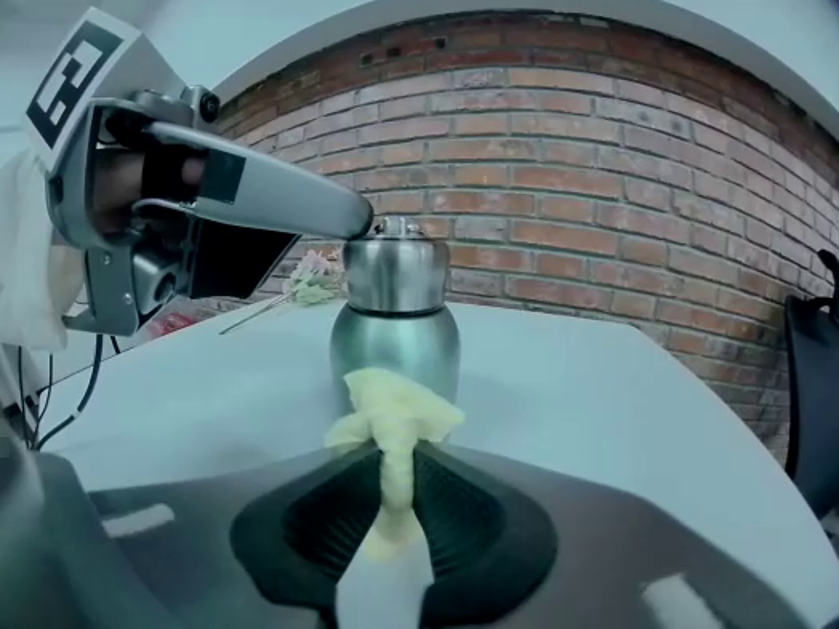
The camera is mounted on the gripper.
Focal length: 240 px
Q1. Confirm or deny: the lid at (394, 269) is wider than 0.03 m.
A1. Yep.

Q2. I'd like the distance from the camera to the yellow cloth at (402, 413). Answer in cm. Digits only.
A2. 10.7

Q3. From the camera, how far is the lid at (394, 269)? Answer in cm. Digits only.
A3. 10.4

